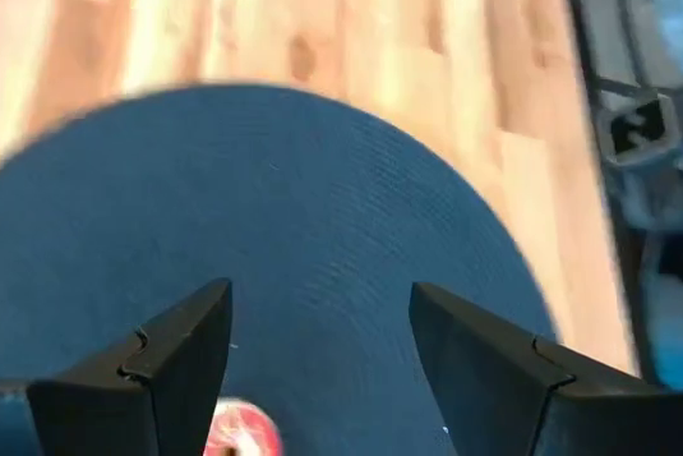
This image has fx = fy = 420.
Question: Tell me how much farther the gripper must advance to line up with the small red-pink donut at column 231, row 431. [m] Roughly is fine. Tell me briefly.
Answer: Still 0.05 m.

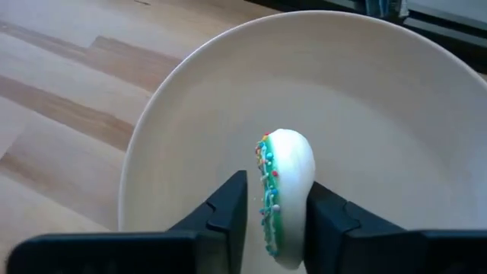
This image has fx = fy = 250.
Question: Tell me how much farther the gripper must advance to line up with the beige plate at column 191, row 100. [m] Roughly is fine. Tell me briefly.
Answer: Still 0.05 m.

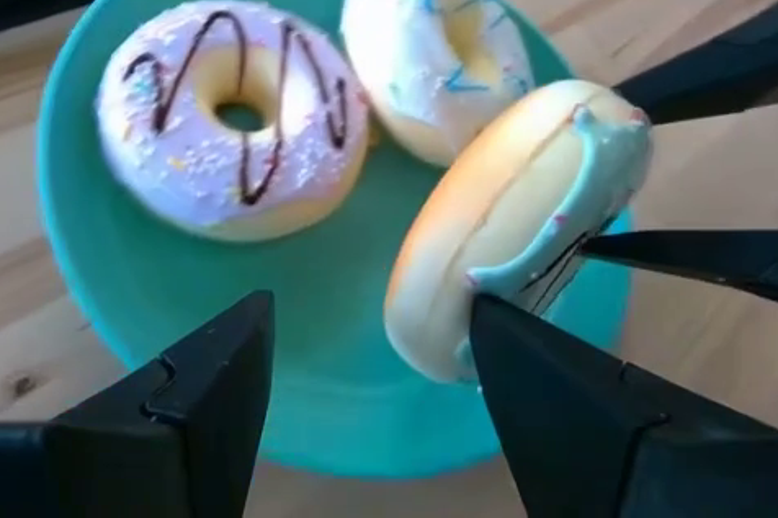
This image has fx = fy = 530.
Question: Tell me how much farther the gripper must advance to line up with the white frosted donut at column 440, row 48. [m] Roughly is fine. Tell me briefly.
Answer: Still 0.08 m.

